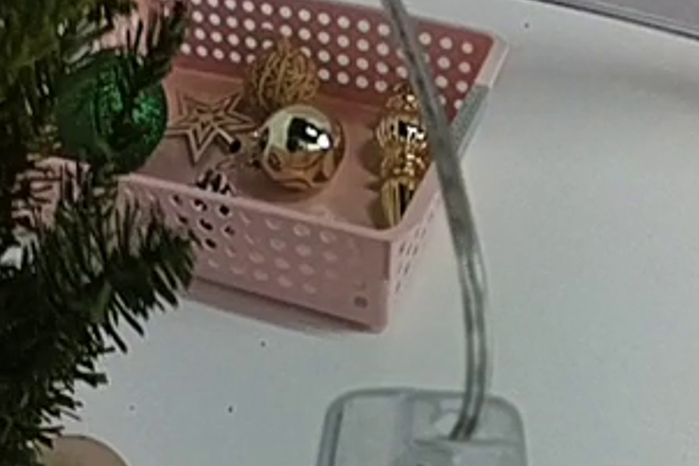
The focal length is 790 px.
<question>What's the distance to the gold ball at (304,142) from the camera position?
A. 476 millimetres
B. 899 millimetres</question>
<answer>A</answer>
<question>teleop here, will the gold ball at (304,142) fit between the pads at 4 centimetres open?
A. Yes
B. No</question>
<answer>B</answer>
